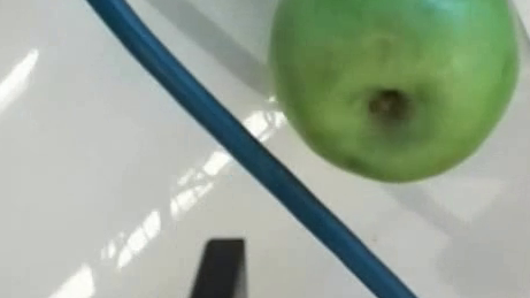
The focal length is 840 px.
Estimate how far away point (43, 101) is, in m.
0.278
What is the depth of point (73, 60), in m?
0.272
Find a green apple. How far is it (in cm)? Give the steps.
Location: (394, 53)
Opposite edges: (270, 56), (517, 56)
Size in the image = 517 - 270 = 247 px
Physical size ≈ 6.8 cm
Distance from the camera = focal length × physical size / size in the image = 840 × 6.8 / 247 = 23.1 cm
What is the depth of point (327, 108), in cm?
22.7
